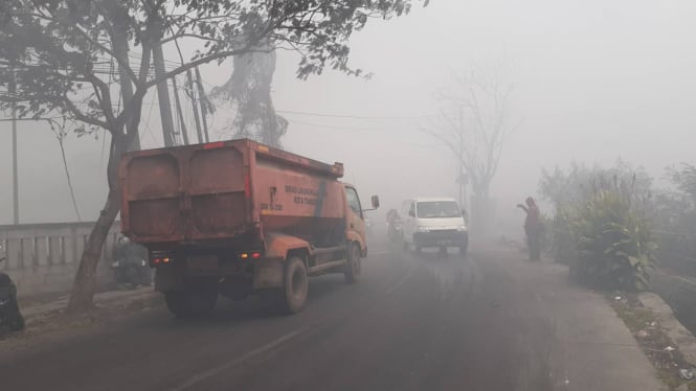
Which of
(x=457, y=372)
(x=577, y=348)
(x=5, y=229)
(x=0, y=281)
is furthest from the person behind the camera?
(x=5, y=229)

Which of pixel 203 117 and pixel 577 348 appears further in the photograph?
pixel 203 117

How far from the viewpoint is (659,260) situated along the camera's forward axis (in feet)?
46.1

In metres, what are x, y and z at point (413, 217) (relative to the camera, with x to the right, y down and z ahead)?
(2.40, 0.82, 18.88)

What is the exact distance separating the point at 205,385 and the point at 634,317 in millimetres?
6537

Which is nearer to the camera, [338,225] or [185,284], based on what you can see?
[185,284]

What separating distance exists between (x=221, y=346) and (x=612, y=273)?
790cm

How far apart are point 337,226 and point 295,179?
8.53 ft

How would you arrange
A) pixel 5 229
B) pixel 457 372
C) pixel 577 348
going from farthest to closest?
pixel 5 229 > pixel 577 348 > pixel 457 372

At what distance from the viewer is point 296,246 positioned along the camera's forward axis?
28.6 ft

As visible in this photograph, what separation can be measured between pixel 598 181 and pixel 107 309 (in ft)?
76.1

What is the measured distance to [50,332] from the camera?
26.2 ft

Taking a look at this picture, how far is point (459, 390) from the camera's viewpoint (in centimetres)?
470

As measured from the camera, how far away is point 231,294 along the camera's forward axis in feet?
28.3

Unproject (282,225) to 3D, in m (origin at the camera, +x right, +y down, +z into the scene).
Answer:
(-1.12, 0.51, 8.77)

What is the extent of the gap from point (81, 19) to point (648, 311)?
38.1ft

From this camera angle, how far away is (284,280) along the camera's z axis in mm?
8281

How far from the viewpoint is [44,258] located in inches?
438

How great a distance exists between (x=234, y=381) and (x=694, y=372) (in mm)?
4573

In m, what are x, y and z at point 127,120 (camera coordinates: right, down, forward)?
(-4.53, -1.54, 10.62)

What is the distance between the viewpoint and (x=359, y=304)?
9.24 metres

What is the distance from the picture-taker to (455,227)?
1797 centimetres

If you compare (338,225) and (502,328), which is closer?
(502,328)
